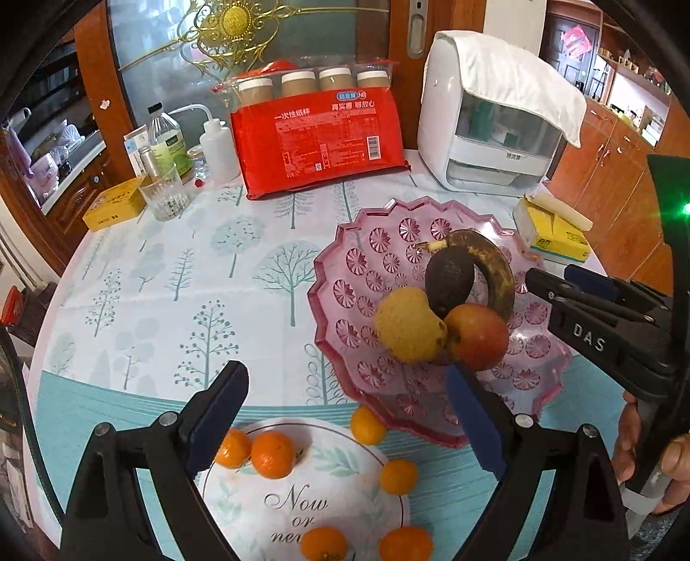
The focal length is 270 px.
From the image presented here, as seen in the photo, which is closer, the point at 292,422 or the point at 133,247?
the point at 292,422

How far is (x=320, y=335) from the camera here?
0.673 ft

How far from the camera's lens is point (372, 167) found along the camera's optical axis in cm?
42.1

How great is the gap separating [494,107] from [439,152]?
131 mm

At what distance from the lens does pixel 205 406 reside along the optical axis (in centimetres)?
7.6

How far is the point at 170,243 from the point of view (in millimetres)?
365

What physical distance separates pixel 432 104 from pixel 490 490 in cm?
54.8

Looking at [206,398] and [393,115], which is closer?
[206,398]

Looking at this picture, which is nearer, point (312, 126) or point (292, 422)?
point (292, 422)

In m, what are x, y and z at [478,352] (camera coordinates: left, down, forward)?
(-0.121, 0.054, 0.213)

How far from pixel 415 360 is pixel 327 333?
0.082 meters

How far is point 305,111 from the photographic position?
330mm

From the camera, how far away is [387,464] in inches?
7.51

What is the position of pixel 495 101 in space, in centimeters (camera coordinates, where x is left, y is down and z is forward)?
(-21.1, -26.5, 25.0)

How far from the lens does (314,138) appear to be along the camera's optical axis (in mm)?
360

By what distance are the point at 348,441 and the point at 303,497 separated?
7.1cm

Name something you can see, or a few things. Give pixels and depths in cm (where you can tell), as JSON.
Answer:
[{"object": "yellow tissue pack", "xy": [556, 233], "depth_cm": 30.9}, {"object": "white plate", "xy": [259, 509], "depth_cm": 17.7}, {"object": "dark avocado", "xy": [449, 281], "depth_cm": 26.2}, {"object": "pink glass fruit dish", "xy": [345, 302]}, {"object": "yellow pear", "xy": [408, 326], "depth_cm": 21.7}, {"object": "white cloth-topped appliance", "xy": [487, 125], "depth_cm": 31.7}]

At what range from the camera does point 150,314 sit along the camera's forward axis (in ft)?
0.954
